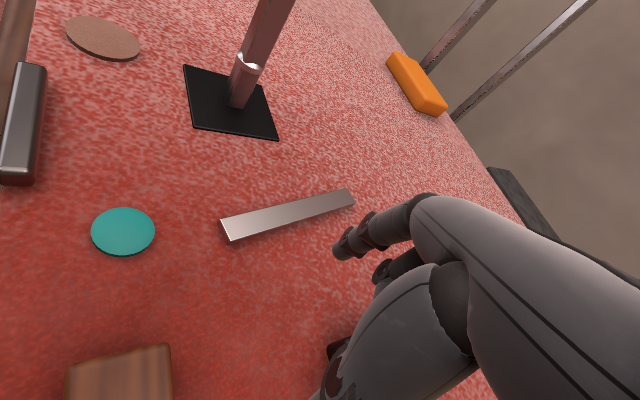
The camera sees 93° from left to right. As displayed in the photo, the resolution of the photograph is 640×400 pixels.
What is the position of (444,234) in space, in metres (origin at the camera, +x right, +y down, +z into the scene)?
(0.039, 0.011, 0.095)

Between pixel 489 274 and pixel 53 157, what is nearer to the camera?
pixel 489 274

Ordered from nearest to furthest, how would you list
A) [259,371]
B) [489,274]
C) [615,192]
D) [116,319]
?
[489,274] < [116,319] < [259,371] < [615,192]

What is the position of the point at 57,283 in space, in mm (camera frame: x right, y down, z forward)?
(-206, 66, 238)

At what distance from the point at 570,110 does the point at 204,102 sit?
2140mm

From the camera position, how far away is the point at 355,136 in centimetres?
61.2

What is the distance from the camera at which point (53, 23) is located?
37.2 centimetres

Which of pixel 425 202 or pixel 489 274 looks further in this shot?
pixel 425 202

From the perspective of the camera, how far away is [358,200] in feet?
1.643

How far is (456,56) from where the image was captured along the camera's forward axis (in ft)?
7.660

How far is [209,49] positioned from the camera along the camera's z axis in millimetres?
513

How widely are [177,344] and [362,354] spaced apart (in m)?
0.229

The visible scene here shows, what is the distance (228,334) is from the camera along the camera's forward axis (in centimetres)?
28.3

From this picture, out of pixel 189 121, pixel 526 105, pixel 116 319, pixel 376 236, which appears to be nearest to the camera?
pixel 376 236

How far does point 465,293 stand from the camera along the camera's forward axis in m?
0.075

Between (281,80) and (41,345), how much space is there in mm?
509

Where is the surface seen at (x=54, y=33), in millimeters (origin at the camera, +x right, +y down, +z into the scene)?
(-320, -201, 365)

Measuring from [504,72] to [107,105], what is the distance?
171.1 centimetres

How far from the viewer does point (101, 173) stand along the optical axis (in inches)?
11.93

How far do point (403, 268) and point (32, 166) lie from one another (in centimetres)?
30.7

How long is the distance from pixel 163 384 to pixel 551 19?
8.389 ft

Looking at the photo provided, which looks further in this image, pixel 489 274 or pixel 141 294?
pixel 141 294

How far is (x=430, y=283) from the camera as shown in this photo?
8.4 centimetres
